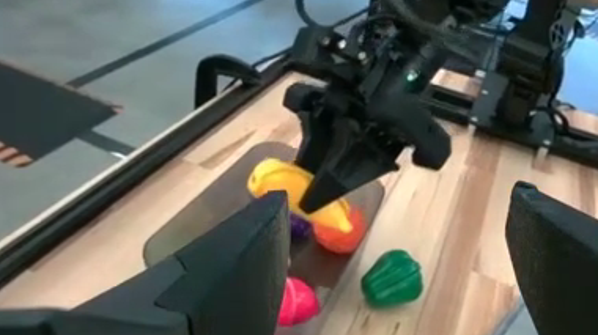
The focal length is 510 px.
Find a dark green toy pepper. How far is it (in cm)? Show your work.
Pixel: (394, 280)
Endpoints: (361, 286), (419, 271)
Size in pixels = sqrt((419 - 361)**2 + (286 - 271)**2) = 60 px
Real size ~ 5.3 cm
Depth = focal length * real size / size in pixels = 510 * 5.3 / 60 = 45.0 cm
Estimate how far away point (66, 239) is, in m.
0.470
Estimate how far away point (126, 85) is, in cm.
238.7
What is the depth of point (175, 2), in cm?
340.1
